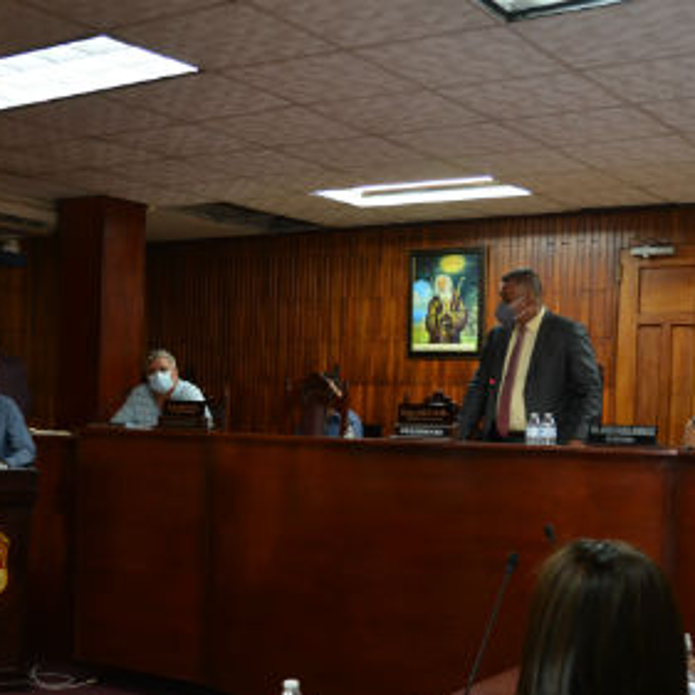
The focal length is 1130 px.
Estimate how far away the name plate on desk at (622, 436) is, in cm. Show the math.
Endpoints: (588, 436), (657, 436)
Real span ≈ 28.6 cm
Apparent span = 657 - 588 = 69 px
Distance = focal length × real span / apparent span = 1130 × 28.6 / 69 = 468.4 cm
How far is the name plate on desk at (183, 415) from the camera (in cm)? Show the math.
Endpoints: (158, 415), (210, 418)
Real span ≈ 28.1 cm
Apparent span = √((210 - 158)² + (418 - 415)²) = 52 px
Distance = focal length × real span / apparent span = 1130 × 28.1 / 52 = 610.6 cm
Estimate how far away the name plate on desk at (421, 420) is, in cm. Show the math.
Endpoints: (395, 420), (455, 421)
Real span ≈ 26.9 cm
Apparent span = √((455 - 395)² + (421 - 420)²) = 60 px
Distance = focal length × real span / apparent span = 1130 × 26.9 / 60 = 506.6 cm
